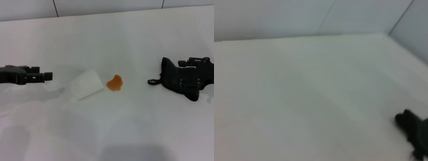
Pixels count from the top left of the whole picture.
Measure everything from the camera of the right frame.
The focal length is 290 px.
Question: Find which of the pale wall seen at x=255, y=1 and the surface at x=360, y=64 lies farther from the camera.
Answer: surface at x=360, y=64

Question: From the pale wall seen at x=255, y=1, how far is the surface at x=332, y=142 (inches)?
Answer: 9.9

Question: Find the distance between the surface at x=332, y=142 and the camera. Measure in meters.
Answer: 0.398

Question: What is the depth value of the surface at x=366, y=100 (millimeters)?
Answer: 539

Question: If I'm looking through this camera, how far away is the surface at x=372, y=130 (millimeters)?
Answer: 472

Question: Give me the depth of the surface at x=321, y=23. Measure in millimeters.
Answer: 638

